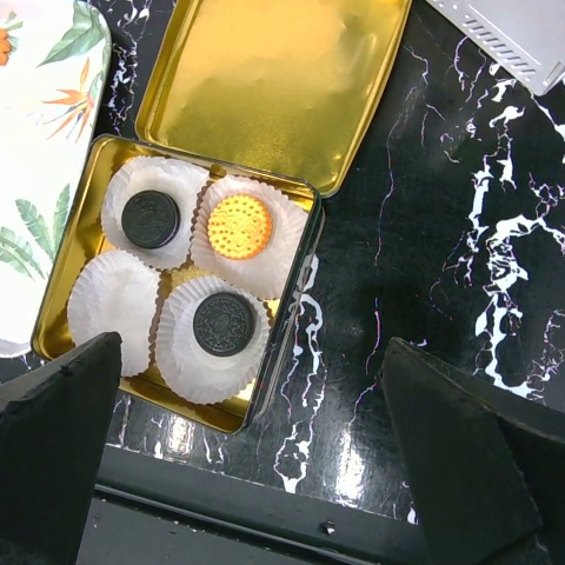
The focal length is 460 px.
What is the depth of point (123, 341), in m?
0.344
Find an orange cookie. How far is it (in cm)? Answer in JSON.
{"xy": [238, 227], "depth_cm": 33.4}
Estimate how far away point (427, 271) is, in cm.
31.7
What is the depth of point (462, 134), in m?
0.318
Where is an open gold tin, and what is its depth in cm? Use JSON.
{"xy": [95, 200], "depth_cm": 35.0}
